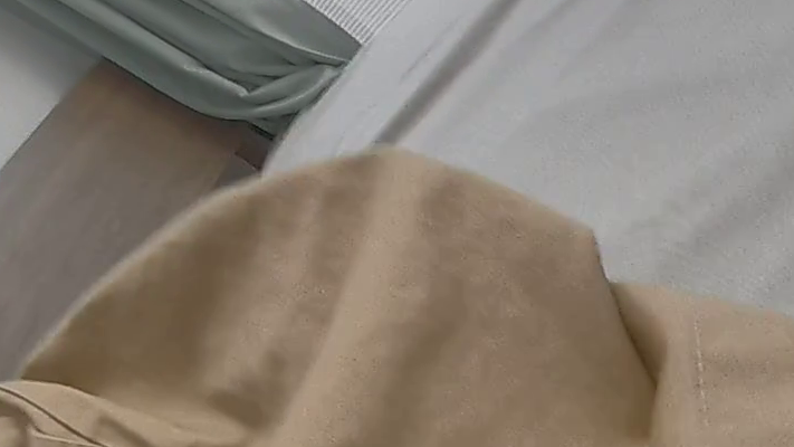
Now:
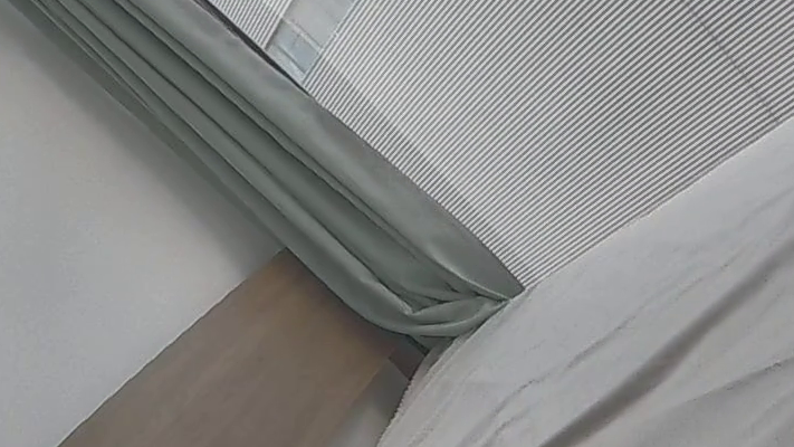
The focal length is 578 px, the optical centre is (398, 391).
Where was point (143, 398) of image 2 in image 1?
out of view
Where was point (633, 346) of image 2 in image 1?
[460, 32]
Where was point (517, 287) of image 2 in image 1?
[355, 46]
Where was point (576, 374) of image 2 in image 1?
[406, 82]
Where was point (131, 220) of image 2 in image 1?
out of view
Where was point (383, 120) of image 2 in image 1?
out of view
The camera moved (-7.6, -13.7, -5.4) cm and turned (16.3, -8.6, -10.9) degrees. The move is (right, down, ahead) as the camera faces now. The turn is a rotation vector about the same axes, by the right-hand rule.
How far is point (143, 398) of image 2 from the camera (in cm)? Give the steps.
Match in image 1: out of view, so can't triangulate
Depth by eye ~ 109.8 cm
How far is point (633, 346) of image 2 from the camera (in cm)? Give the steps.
Match in image 1: (460, 32)
Lens distortion: too large to triangulate
Depth by eye ~ 68.9 cm
